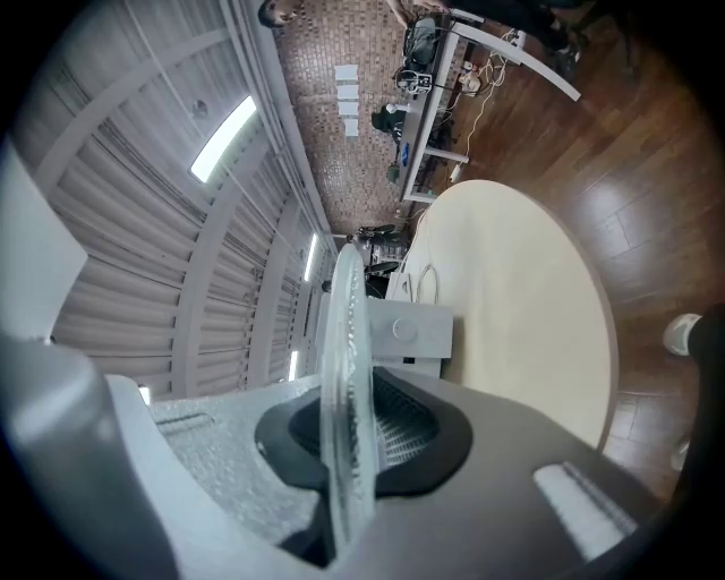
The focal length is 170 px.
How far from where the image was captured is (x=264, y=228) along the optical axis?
9.108ft

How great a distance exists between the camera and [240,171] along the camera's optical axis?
170.7 cm

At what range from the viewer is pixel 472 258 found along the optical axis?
0.885 ft

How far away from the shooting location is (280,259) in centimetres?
302.5

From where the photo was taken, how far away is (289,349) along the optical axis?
427.7 cm

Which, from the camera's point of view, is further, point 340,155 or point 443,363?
point 340,155

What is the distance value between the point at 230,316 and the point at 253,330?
2.147 ft

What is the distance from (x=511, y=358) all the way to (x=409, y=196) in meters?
1.299

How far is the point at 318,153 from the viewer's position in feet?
8.501

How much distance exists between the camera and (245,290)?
8.120 ft

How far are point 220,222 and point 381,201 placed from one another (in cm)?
320.0

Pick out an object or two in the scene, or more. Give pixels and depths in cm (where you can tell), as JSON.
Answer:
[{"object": "microwave", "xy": [417, 335], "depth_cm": 27.3}, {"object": "plate", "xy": [343, 385]}]

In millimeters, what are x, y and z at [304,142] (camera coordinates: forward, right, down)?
(2356, -1101, -2513)

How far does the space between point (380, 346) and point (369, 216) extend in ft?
14.641

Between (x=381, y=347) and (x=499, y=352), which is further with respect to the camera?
(x=381, y=347)

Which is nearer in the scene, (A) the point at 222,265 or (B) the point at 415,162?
(B) the point at 415,162

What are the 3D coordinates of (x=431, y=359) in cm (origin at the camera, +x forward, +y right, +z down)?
(27.9, 11.3, 13.1)

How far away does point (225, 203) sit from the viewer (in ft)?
5.191
